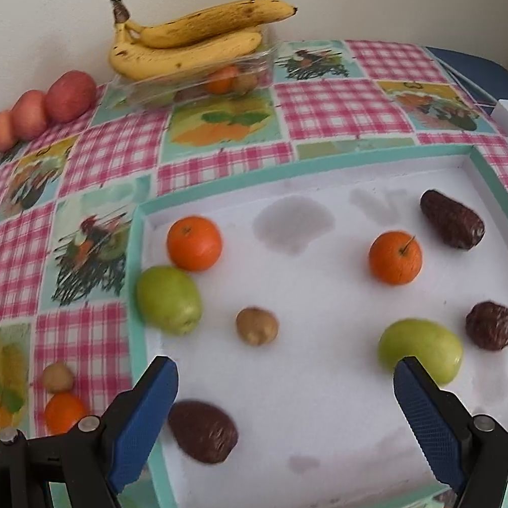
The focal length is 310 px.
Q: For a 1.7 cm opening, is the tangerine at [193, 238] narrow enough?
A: no
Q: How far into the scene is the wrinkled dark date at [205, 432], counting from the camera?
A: 14 cm
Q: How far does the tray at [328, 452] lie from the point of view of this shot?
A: 16 cm
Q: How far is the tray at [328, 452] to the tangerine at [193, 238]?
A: 15 cm
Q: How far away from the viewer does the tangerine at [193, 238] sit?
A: 19 cm
